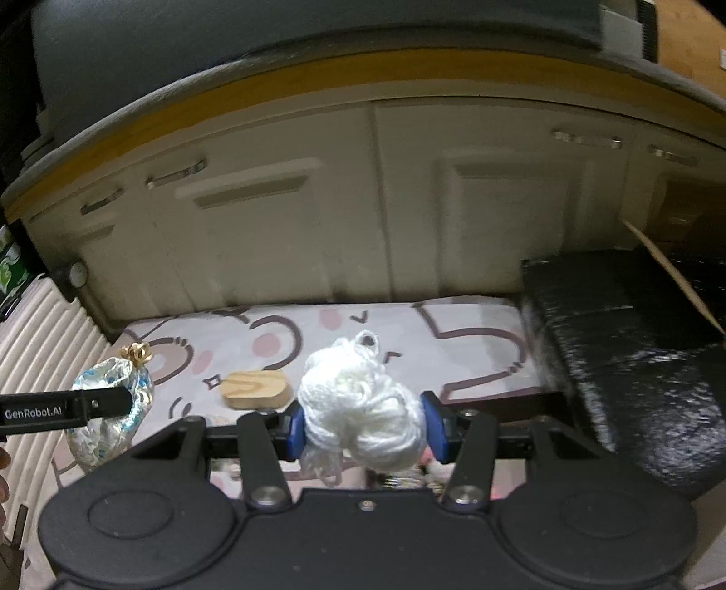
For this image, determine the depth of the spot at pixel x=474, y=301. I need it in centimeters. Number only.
45.6

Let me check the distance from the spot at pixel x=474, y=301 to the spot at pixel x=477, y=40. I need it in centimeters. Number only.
33.6

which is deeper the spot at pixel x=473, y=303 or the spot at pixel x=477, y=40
spot at pixel x=473, y=303

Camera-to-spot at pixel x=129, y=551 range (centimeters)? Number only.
3.3

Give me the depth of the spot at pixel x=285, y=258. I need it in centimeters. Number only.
43.6

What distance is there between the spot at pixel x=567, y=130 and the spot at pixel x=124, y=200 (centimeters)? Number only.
58.4

